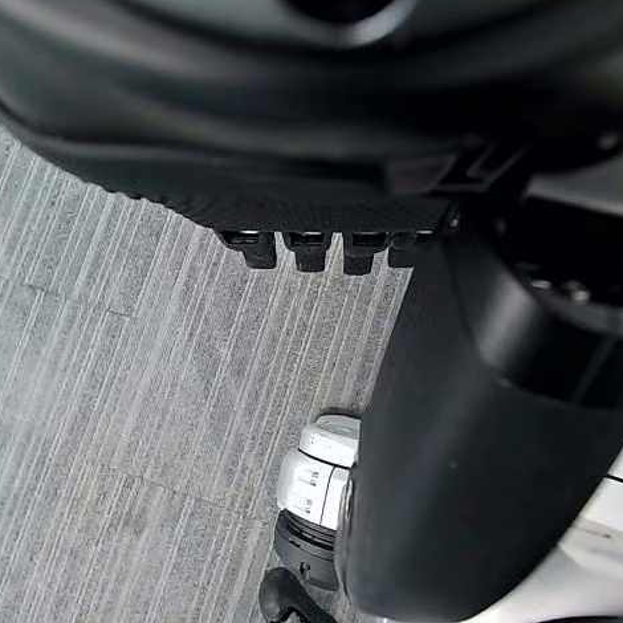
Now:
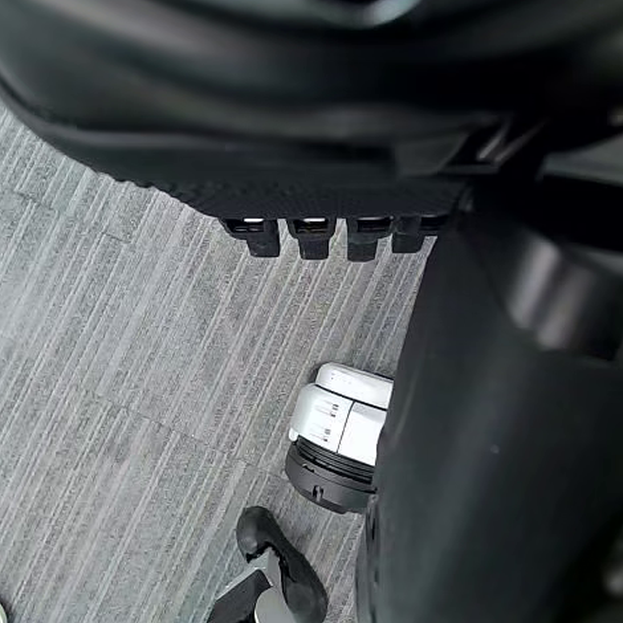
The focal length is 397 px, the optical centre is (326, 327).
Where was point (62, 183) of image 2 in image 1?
[66, 270]
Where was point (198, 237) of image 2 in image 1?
[194, 302]
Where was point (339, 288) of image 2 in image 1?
[335, 331]
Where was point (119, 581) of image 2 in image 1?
out of view
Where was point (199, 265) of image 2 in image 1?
[197, 328]
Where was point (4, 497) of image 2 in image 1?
[32, 580]
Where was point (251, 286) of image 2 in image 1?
[249, 341]
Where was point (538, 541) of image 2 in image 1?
on the gripper
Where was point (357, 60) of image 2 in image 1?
moved
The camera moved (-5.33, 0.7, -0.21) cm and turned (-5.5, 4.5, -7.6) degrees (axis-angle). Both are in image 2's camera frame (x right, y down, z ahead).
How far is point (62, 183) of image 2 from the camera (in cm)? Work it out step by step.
Same point in image 1: (66, 270)
Lens distortion: small
Without the rotation = (66, 270) rotated by (5.5, -4.5, 7.6) degrees = (26, 187)
Parallax in x = 26 − 62 = -36 px
Pixels from centre = 26 − 326 = -300 px
Depth = (focal length × move right − pixels from centre × move ahead) ÷ parallax = (397 × (-5.33) − (-300) × (-0.21)) ÷ (-36) = (-2116.01 − 63) ÷ (-36) = -2179.01 ÷ (-36) = 60.5 cm
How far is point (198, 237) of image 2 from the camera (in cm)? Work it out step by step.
Same point in image 1: (194, 302)
Lens distortion: small
Without the rotation = (194, 302) rotated by (5.5, -4.5, 7.6) degrees = (164, 242)
Parallax in x = 164 − 198 = -34 px
Pixels from centre = 164 − 326 = -162 px
Depth = (focal length × move right − pixels from centre × move ahead) ÷ parallax = (397 × (-5.33) − (-162) × (-0.21)) ÷ (-34) = (-2116.01 − 34.02) ÷ (-34) = -2150.03 ÷ (-34) = 63.2 cm
